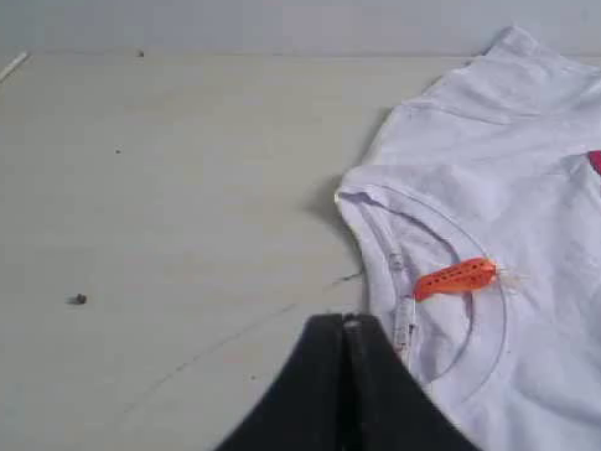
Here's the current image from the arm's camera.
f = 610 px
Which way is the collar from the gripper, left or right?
right
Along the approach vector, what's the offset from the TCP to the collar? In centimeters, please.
18.5
